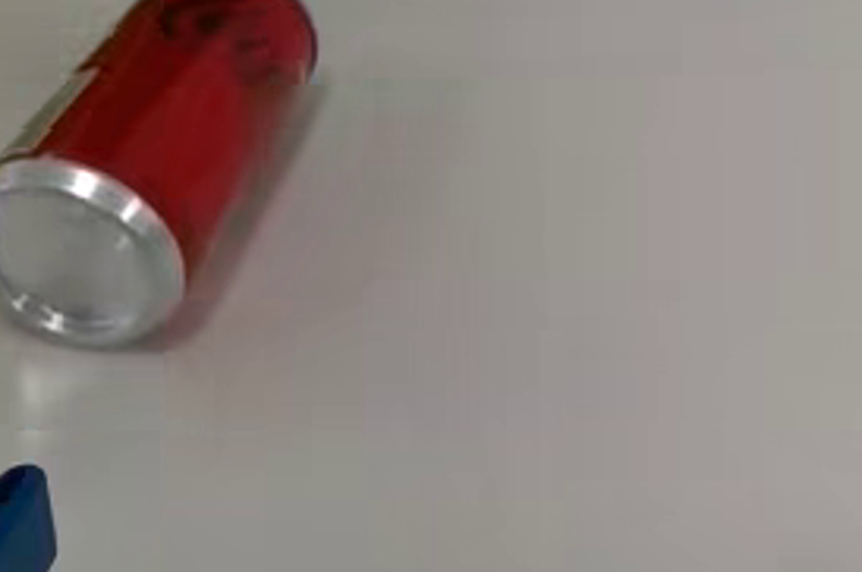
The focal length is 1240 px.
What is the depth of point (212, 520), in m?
0.254
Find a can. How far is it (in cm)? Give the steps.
Position in the image: (105, 209)
Endpoints: (70, 80), (225, 218)
Size in the image = sqrt((225 - 70)^2 + (218 - 80)^2) = 208 px
Physical size ≈ 4.8 cm
Depth = focal length * physical size / size in the image = 1240 * 4.8 / 208 = 28.6 cm
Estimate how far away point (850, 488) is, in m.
0.270
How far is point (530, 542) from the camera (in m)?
0.254
